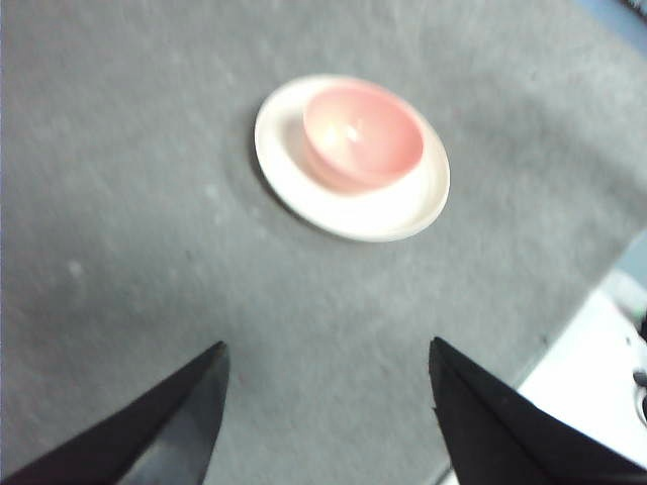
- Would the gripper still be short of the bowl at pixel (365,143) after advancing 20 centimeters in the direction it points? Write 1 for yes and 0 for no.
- 1
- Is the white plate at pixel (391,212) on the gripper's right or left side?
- Should be right.
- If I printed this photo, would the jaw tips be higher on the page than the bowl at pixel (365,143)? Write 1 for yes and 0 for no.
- 0.
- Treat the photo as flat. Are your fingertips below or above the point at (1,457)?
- The fingertips appear above the point at (1,457) in the photo.
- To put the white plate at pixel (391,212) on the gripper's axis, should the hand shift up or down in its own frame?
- Move down.
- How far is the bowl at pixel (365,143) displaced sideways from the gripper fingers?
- Close to 3.5 centimeters to the right.
